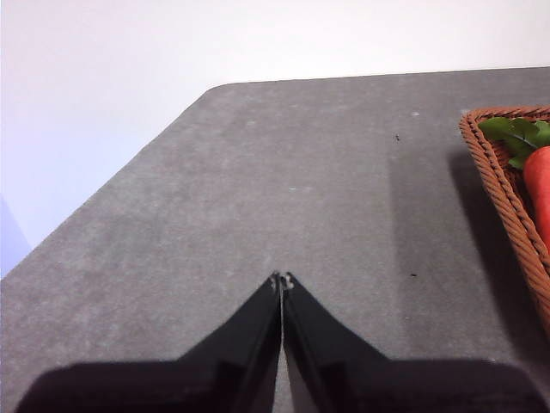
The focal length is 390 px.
(1) Is the point at <357, 193> or is the point at <90, 29> the farther one from the camera?
Solution: The point at <90, 29>.
(2) Tell me how far into the scene the point at <140, 89> sits, measured from the camera. No need to be exact.
Solution: 0.81 m.
(3) what is distance of the point at <179, 309> to the camera
No need to be exact.
Solution: 0.29 m.
(4) From where the camera is, is the point at <260, 110> the more distant one compared to the point at <509, 276>? Return a boolean.
Solution: True
(5) Taking depth into account, what's the distance between the point at <140, 89> and the point at <357, 193>? No need to be exact.
Solution: 0.60 m.
(6) distance from camera to the point at <149, 192>? No need to be exact.
Solution: 0.45 m.
